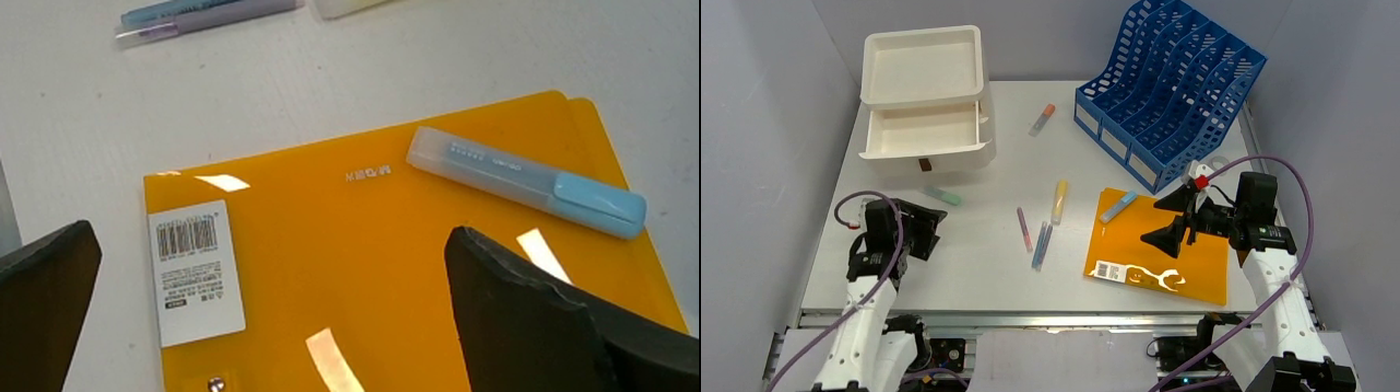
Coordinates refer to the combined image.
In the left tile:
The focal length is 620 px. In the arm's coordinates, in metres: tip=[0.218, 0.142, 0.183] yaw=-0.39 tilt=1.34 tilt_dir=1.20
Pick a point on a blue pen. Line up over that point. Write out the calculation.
Blue pen: at (524, 180)
Where the gripper would land: (317, 352)
Error right in the picture ≈ 0.105 m
Error up in the picture ≈ 0.080 m
Picture right, in the arm's axes = (cos(yaw), sin(yaw)) = (cos(-0.39), sin(-0.39)) = (0.925, -0.380)
Picture up, in the arm's axes = (-sin(yaw), cos(yaw)) = (0.380, 0.925)
Move = error right × picture right + error up × picture up = 0.105 × (0.925, -0.380) + 0.080 × (0.380, 0.925) = (0.128, 0.034) m
Target = tip + move = (0.218, 0.142) + (0.128, 0.034) = (0.346, 0.176) m
Distance to move = √(0.128² + 0.034²) = 0.132 m
Already lined up (within 0.02 m)? 0.132 ≥ 0.02, so no
